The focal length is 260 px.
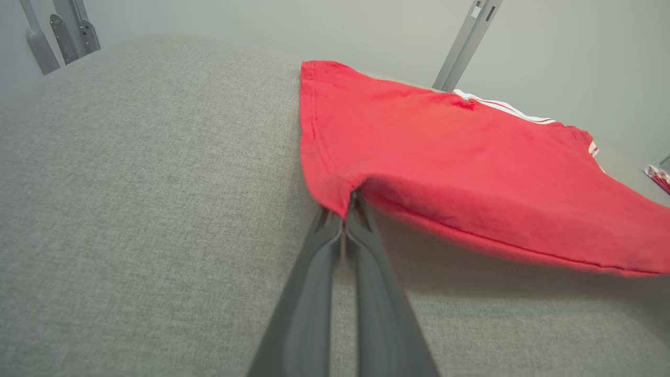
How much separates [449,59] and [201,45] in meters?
0.64

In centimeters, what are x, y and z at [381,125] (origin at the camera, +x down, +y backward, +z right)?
(-6.0, -27.8, 5.1)

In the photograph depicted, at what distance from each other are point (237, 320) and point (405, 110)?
0.934 ft

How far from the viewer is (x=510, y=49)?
0.69 metres

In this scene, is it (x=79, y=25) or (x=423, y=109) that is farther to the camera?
(x=79, y=25)

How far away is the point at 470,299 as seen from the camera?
0.554 ft

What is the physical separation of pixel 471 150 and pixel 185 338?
295mm

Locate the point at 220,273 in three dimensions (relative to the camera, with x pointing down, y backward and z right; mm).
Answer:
(54, -145, -66)

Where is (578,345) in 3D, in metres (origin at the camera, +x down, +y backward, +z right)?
(0.115, -0.166, 0.169)

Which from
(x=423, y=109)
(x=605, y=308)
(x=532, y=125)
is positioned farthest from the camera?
(x=532, y=125)

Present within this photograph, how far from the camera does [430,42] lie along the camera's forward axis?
680 millimetres

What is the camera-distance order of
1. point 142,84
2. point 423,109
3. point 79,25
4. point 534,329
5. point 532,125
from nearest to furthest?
point 534,329 < point 142,84 < point 423,109 < point 532,125 < point 79,25

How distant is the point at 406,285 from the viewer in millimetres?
166

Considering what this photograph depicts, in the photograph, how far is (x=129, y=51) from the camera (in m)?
0.31

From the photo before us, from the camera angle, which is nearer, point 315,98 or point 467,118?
point 315,98

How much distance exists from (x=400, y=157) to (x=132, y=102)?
9.78 inches

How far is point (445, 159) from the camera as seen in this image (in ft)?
0.81

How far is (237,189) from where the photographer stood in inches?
7.22

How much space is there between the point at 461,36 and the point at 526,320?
72.3 centimetres

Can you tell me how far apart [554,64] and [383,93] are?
0.72m

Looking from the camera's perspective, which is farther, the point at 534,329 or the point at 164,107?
the point at 164,107

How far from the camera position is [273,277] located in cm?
15.1

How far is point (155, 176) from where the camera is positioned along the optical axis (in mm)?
177
